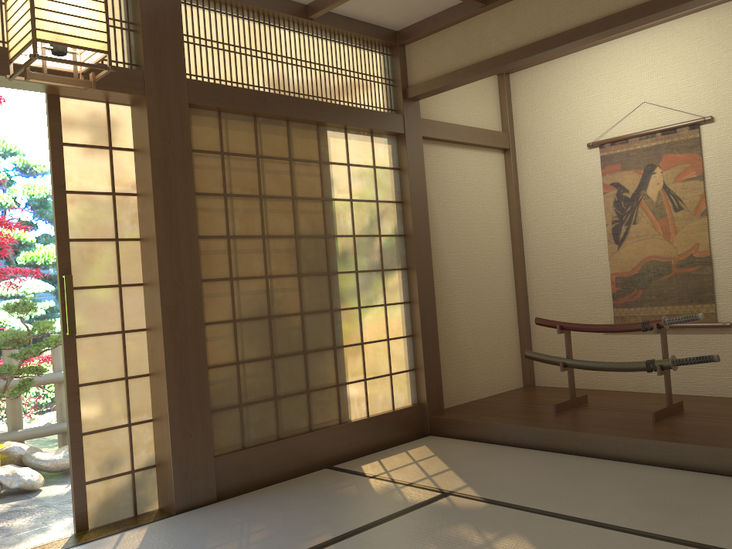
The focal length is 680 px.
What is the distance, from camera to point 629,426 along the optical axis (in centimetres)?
423

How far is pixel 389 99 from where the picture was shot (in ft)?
16.8

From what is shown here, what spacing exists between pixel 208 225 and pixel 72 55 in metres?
1.96

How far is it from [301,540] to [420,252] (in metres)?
2.53

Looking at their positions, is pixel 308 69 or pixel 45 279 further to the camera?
pixel 45 279

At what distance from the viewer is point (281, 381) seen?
4256 mm

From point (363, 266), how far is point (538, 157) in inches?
82.1

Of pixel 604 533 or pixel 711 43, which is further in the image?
pixel 711 43

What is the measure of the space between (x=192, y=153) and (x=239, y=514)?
2.00m

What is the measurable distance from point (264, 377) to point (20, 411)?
9.07ft

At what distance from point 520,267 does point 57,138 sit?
390cm

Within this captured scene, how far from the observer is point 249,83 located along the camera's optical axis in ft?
13.9

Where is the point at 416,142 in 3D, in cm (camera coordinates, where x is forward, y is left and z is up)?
(515, -38, 99)

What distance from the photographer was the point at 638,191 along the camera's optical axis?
527 cm

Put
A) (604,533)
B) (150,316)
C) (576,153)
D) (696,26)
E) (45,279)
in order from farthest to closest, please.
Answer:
1. (45,279)
2. (576,153)
3. (696,26)
4. (150,316)
5. (604,533)

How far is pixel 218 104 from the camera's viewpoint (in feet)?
13.0

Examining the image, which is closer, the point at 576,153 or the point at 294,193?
the point at 294,193

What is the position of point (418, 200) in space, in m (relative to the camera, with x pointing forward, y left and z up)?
(5.12, -0.39, 0.55)

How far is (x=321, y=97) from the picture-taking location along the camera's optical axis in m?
4.64

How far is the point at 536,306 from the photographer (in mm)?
5985

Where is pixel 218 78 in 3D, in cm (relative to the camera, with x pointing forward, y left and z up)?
(408, 88, 117)

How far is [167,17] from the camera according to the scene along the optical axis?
377cm

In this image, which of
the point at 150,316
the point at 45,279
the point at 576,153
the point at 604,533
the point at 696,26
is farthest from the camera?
the point at 45,279
